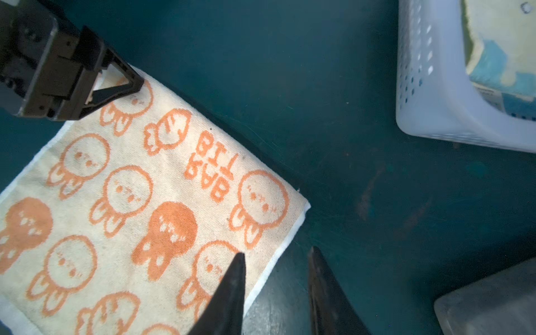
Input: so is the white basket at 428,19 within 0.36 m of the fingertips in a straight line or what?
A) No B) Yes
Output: B
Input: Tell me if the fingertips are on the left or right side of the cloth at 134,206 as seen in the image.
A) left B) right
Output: B
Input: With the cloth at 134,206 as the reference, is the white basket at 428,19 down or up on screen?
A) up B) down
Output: A
